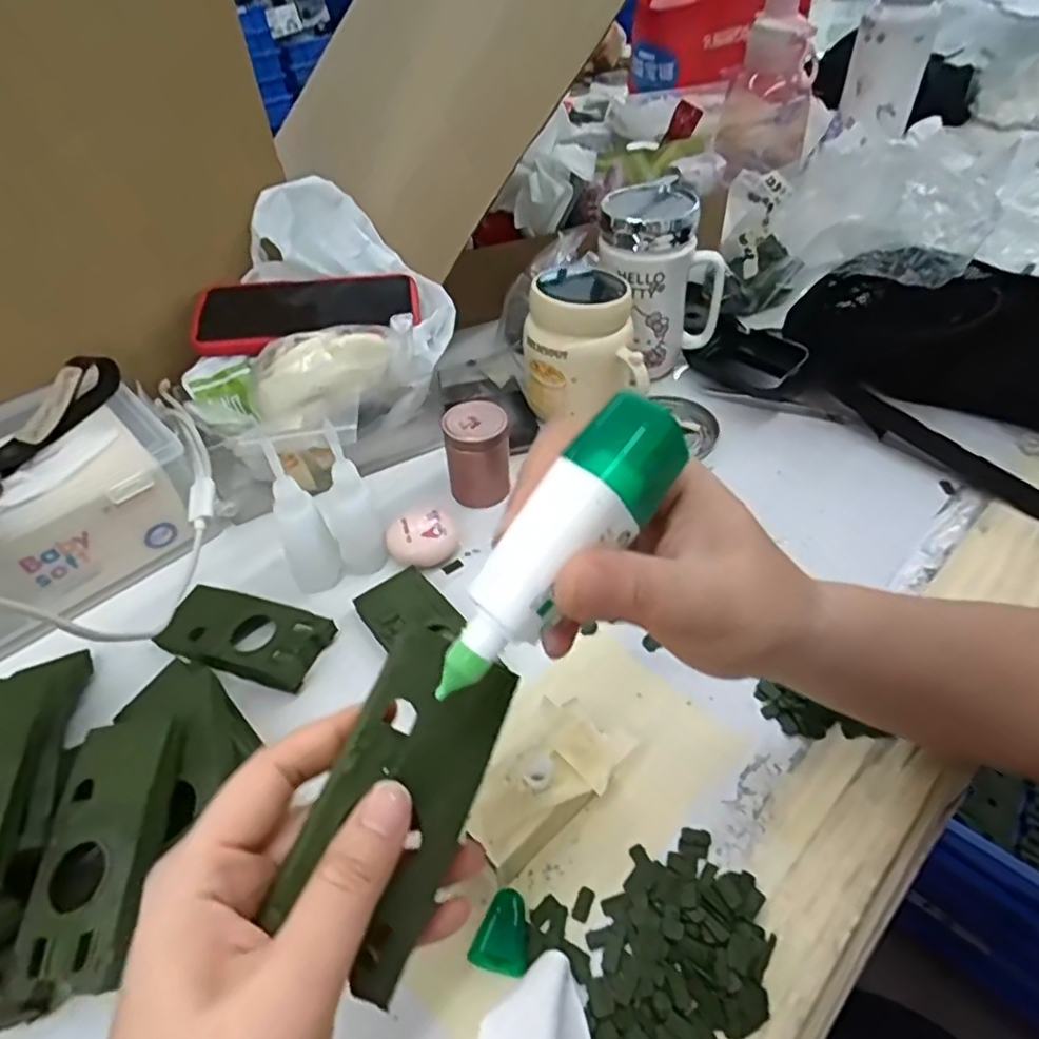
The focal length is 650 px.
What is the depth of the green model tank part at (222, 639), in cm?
39.2
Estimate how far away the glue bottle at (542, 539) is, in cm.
18.3
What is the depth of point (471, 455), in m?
0.448
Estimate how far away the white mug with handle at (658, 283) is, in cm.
53.3
